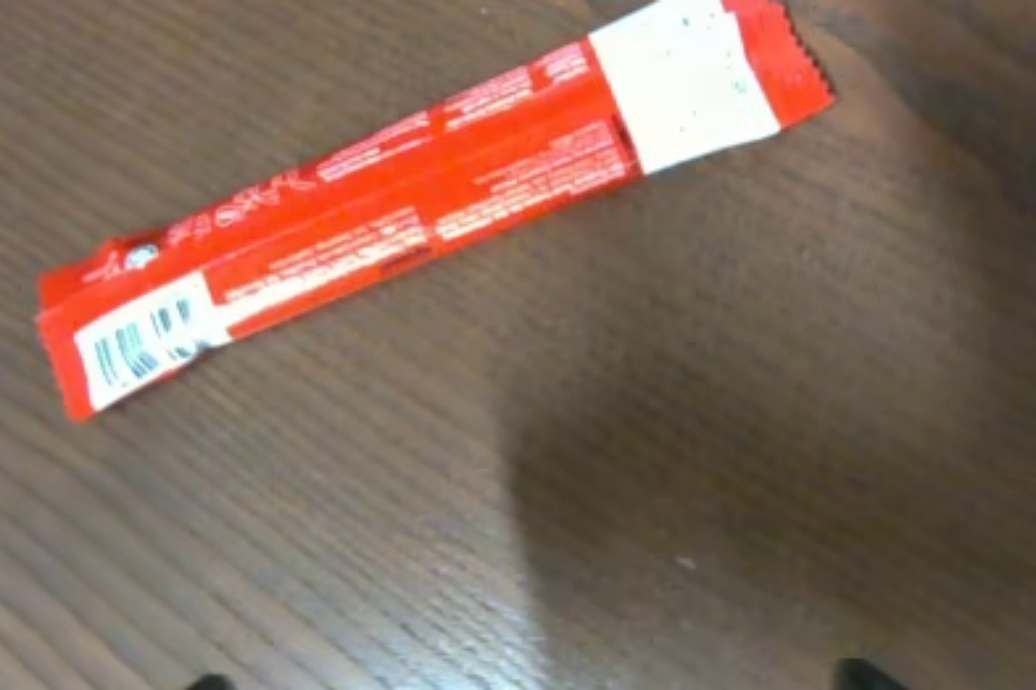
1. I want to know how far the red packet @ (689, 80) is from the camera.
Roughly 15.3 cm from the viewpoint.
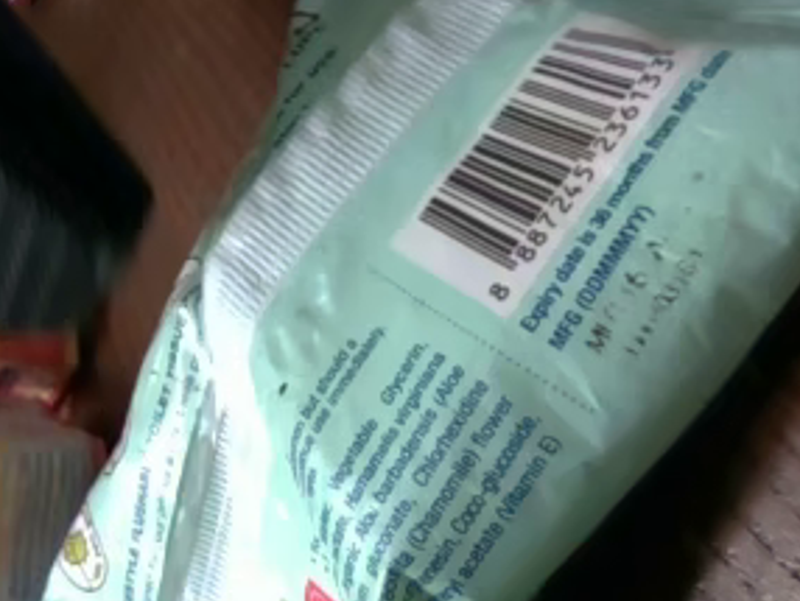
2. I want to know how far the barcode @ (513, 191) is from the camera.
Roughly 7.6 cm from the viewpoint.
